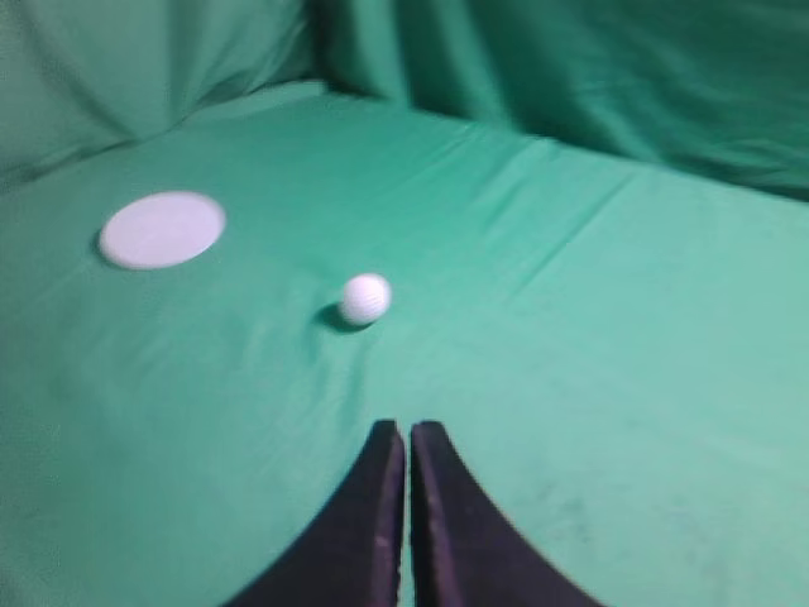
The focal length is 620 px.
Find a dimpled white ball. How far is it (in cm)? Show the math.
Position in the image: (367, 294)
Endpoints: (365, 273), (365, 324)
Apparent span = 324 − 273 = 51 px
Physical span ≈ 4.2 cm
Depth = focal length × physical span / apparent span = 620 × 4.2 / 51 = 51.1 cm
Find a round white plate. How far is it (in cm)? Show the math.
Position in the image: (161, 230)
Endpoints: (102, 250), (223, 210)
Apparent span = √((223 − 102)² + (250 − 210)²) = 127 px
Physical span ≈ 13.2 cm
Depth = focal length × physical span / apparent span = 620 × 13.2 / 127 = 64.4 cm
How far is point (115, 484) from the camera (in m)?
0.412
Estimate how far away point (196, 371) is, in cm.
49.5
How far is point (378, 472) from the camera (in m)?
0.093
